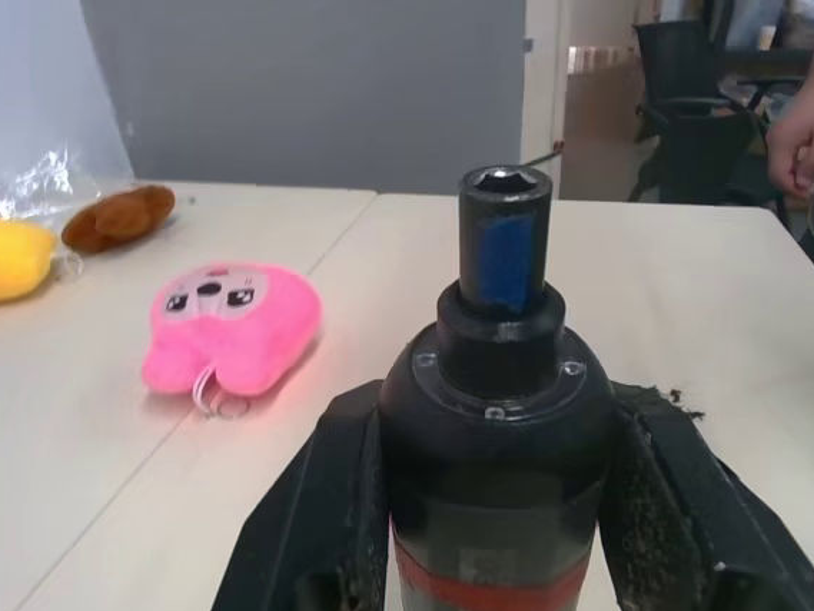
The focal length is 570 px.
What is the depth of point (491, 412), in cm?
7.1
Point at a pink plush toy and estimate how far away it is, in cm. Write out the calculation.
Location: (233, 322)
Opposite edges: (152, 326), (315, 333)
Size in the image = √((315 − 152)² + (333 − 326)²) = 163 px
Physical size ≈ 8.5 cm
Depth = focal length × physical size ÷ size in the image = 570 × 8.5 ÷ 163 = 29.7 cm
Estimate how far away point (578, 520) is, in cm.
7.8
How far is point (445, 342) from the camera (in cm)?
7.4
